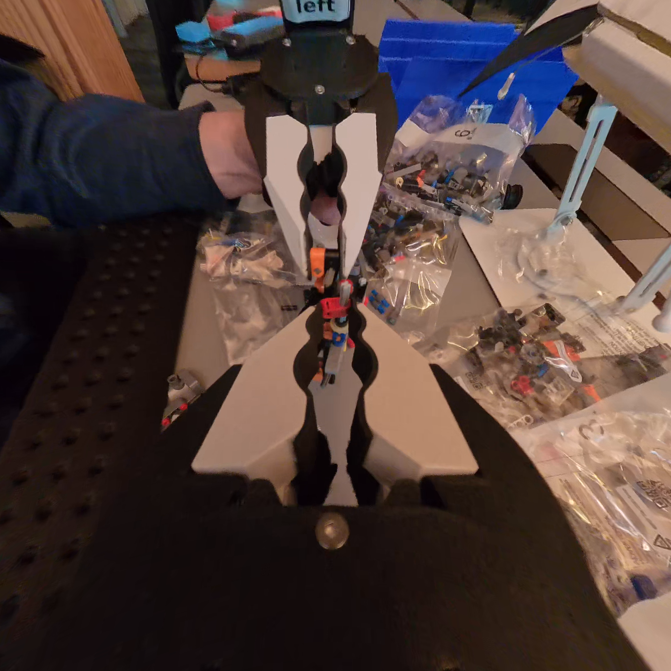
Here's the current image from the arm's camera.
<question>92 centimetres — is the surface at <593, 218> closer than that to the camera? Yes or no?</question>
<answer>yes</answer>
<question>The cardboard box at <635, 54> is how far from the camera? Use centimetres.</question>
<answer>19.2 centimetres</answer>
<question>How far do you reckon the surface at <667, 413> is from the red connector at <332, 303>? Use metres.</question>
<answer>0.269 metres</answer>
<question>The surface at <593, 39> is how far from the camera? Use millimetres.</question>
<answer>223 millimetres</answer>
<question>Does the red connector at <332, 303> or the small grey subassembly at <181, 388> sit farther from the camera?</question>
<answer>the small grey subassembly</answer>
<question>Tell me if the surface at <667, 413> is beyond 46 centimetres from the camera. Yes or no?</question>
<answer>no</answer>
